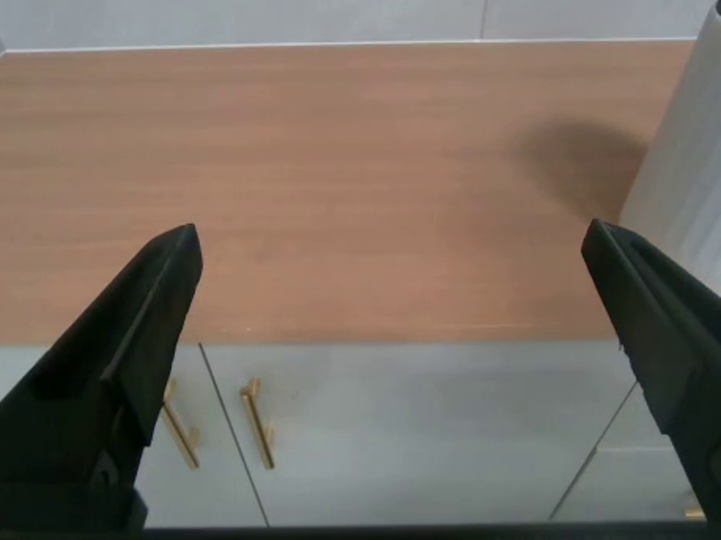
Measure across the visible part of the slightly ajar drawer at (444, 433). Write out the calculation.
Actual size ~ 40.6 cm
Edge pixels: (237, 435), (601, 432)
Size in pixels = sqrt((601 - 237)**2 + (435 - 432)**2) = 364 px
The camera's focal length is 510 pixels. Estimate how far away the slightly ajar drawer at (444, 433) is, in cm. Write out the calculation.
Depth = focal length * actual size / size in pixels = 510 * 40.6 / 364 = 56.9 cm
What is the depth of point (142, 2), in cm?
81.5
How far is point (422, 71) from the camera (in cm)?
78.6
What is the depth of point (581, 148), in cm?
61.4
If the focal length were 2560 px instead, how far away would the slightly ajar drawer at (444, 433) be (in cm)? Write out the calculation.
Depth = focal length * actual size / size in pixels = 2560 * 40.6 / 364 = 285.5 cm
